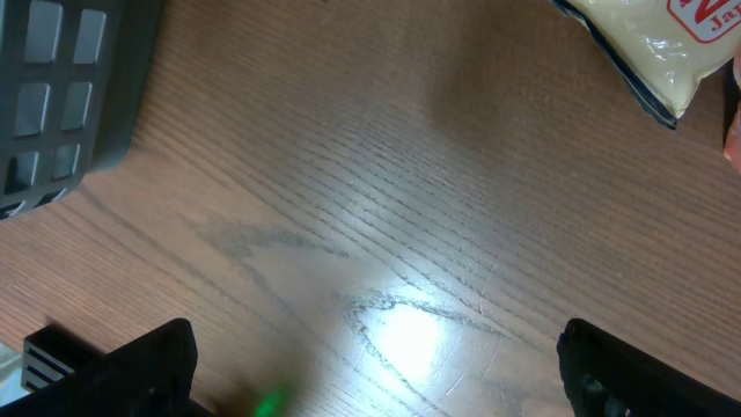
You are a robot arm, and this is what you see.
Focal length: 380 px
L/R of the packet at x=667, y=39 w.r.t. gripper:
Right
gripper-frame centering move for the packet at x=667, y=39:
105mm right, 68mm up
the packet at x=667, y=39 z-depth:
131mm
